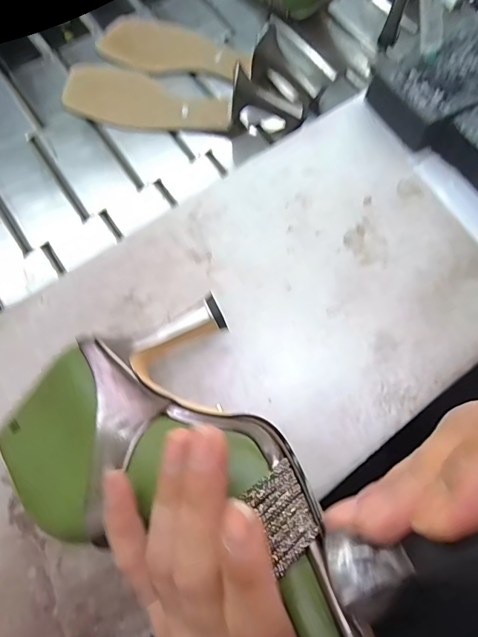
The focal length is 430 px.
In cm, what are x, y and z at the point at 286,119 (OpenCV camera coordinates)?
(5.0, -20.9, 44.6)

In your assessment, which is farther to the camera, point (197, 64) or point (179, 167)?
point (197, 64)

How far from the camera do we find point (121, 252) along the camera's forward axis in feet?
1.15

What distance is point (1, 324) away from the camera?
32.7cm

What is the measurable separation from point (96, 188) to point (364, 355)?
1.023 ft

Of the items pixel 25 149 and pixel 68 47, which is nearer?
pixel 25 149

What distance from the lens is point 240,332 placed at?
0.33m

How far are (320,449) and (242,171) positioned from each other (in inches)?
9.61

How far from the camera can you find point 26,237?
0.42 m

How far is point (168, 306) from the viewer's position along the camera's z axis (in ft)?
1.10

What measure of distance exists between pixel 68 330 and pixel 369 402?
232mm

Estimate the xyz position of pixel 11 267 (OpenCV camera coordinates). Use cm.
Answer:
(-21.7, -4.8, 40.6)

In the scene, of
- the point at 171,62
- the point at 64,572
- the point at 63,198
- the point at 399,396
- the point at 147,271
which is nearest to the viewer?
the point at 64,572

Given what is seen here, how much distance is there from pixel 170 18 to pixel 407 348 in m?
0.48

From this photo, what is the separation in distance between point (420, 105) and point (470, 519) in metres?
0.36

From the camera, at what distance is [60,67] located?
49.2 cm

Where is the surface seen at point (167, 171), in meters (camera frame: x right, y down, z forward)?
(-0.075, -0.153, 0.443)

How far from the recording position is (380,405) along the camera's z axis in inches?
12.25

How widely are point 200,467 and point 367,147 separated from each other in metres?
0.34

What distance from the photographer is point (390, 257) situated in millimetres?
349

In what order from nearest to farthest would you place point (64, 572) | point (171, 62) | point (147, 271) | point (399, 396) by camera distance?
point (64, 572)
point (399, 396)
point (147, 271)
point (171, 62)

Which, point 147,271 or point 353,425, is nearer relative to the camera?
point 353,425

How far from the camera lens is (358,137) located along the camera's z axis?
1.278ft
